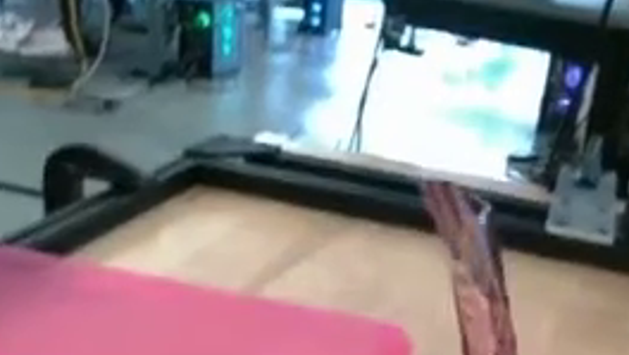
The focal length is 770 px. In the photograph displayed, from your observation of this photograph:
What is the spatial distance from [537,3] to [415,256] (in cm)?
56.6

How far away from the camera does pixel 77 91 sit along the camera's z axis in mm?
4237

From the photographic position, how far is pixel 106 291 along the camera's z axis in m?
0.339

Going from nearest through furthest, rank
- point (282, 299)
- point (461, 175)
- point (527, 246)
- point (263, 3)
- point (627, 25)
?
1. point (282, 299)
2. point (527, 246)
3. point (461, 175)
4. point (627, 25)
5. point (263, 3)

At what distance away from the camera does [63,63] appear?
4554mm

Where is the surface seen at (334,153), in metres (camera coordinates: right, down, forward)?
(0.021, -0.021, 0.727)

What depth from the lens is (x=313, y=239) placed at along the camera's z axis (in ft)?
1.791

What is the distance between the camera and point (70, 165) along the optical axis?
22.72 inches

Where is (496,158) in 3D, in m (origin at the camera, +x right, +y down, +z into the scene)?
(0.865, -0.091, 3.616)

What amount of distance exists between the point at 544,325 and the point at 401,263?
0.111 m

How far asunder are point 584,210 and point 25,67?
14.430 ft

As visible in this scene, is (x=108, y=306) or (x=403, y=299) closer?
(x=108, y=306)

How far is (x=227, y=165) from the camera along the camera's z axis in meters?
0.633

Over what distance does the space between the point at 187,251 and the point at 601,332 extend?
0.268 meters

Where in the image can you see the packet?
(482, 303)

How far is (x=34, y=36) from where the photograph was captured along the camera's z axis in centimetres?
454.6

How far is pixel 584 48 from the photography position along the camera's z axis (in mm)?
942

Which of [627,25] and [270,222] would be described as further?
[627,25]
